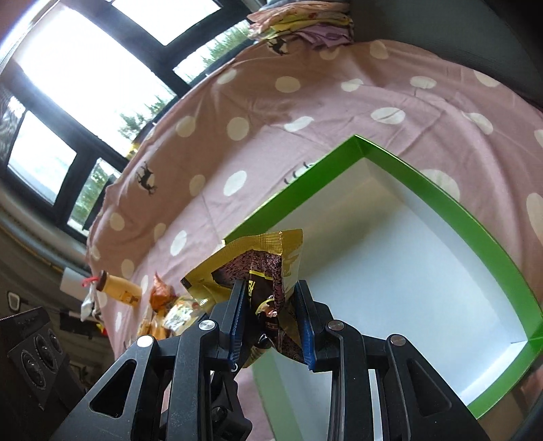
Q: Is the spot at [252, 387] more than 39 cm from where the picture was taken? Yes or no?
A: No.
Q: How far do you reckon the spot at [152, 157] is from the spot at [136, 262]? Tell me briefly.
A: Around 36.1 cm, point to point.
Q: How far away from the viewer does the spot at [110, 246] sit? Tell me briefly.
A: About 61.1 cm from the camera.
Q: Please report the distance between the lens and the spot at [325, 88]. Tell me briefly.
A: Its depth is about 44.5 cm.
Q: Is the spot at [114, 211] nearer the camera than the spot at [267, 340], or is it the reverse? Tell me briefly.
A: Looks like the spot at [267, 340].
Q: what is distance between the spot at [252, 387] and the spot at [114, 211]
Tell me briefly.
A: Roughly 69.7 cm in a straight line.
